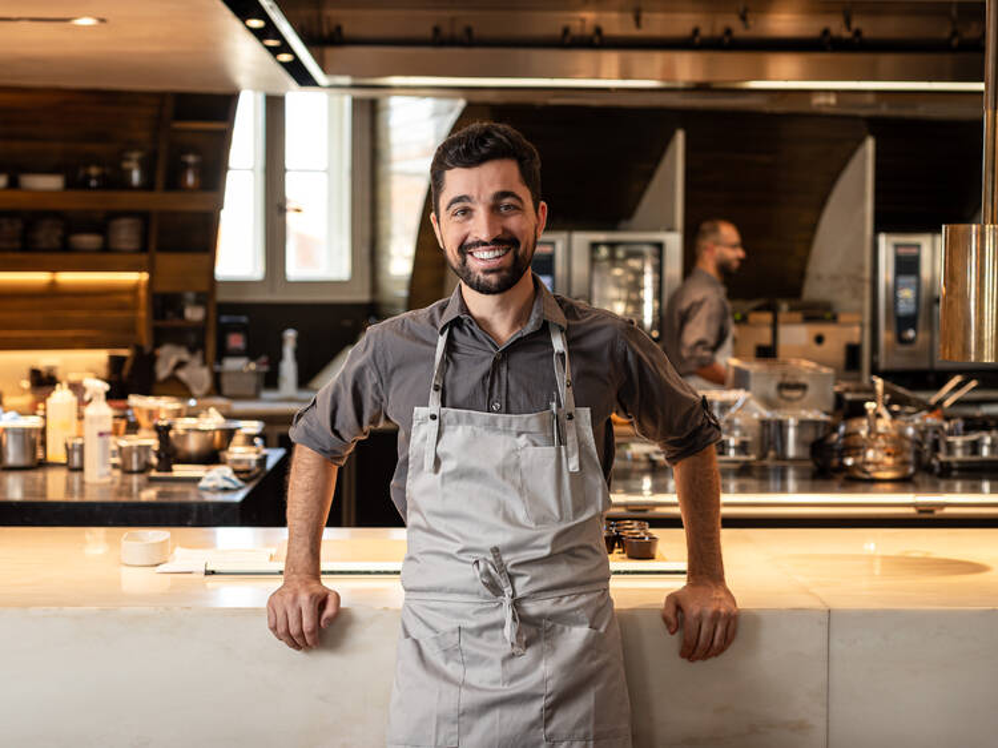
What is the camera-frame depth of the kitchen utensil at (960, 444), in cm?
419.5
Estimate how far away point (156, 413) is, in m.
5.004
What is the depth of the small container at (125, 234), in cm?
723.8
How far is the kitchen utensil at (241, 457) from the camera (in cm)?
448.4
